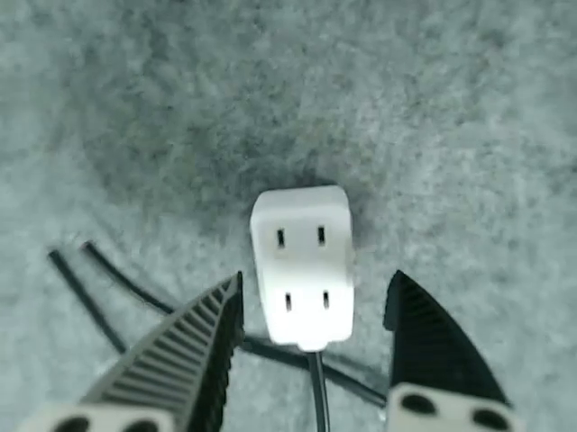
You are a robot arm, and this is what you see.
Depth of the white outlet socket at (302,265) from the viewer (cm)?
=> Estimated at 12.1 cm.
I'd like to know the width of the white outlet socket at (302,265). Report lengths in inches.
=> About 1.1 in across.
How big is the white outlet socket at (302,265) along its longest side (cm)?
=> It comes to about 5.5 cm.
